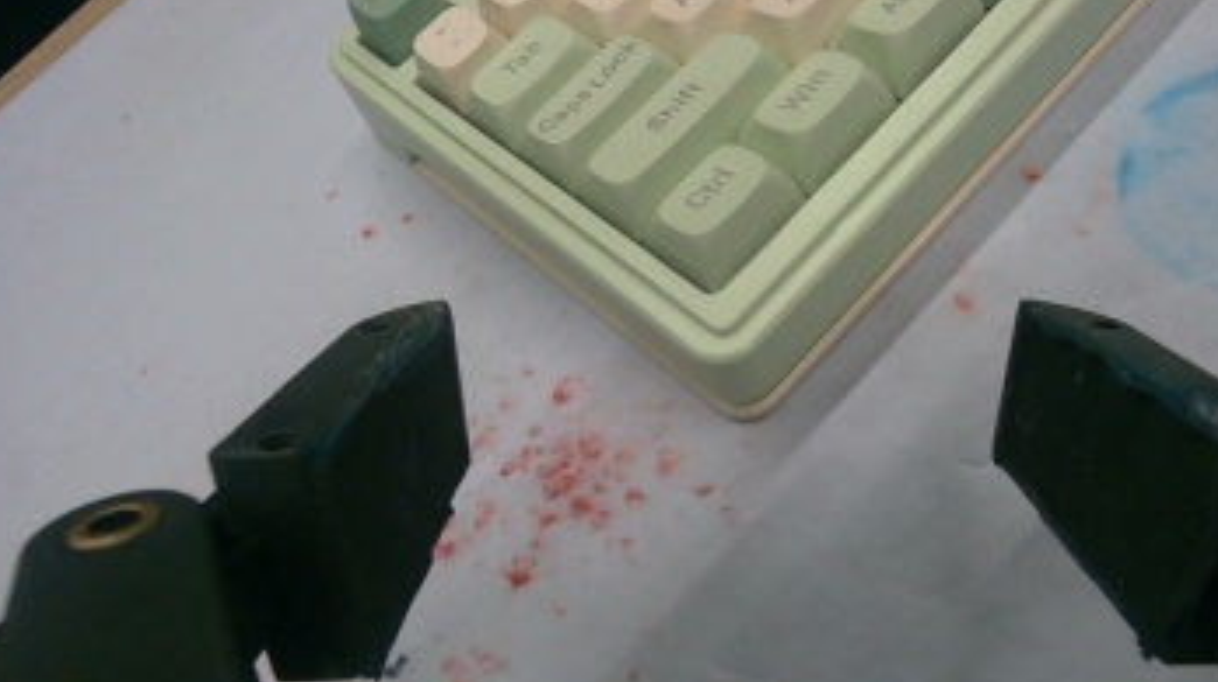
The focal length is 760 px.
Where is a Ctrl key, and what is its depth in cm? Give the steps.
Position in the image: (736, 197)
Edge pixels: (672, 268), (769, 162)
Apparent size = √((769 − 672)² + (268 − 162)²) = 144 px
Physical size ≈ 2.3 cm
Depth = focal length × physical size / apparent size = 760 × 2.3 / 144 = 12.1 cm
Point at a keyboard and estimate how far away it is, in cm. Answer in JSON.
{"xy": [715, 141], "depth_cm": 13.1}
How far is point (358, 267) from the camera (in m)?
0.188
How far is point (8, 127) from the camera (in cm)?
29.2
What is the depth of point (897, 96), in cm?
13.0
